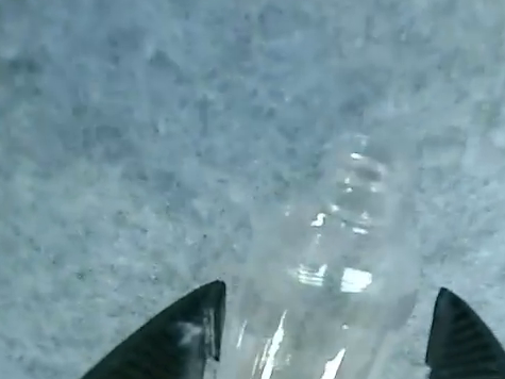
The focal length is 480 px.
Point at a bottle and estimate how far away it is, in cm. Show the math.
Pixel: (324, 298)
Endpoints: (243, 277), (391, 346)
Apparent size = √((391 − 243)² + (346 − 277)²) = 163 px
True size ≈ 5.2 cm
Distance = focal length × true size ÷ apparent size = 480 × 5.2 ÷ 163 = 15.3 cm
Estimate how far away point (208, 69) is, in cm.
11.5
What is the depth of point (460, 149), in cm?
11.9
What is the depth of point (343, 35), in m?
0.108
